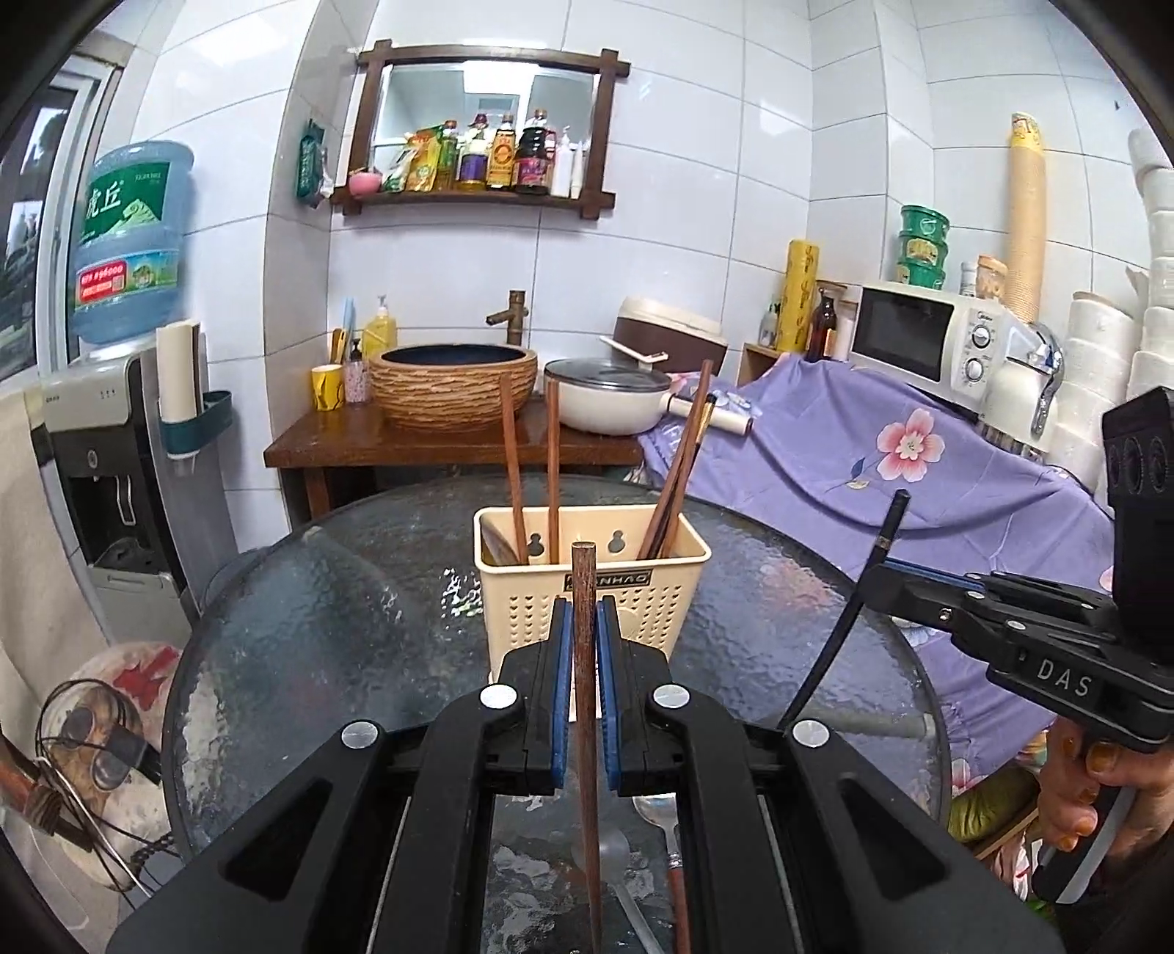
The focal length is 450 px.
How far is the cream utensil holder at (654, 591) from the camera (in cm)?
27.2
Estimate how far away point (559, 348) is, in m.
1.262
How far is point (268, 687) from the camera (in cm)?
29.3
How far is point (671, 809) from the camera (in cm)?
24.1
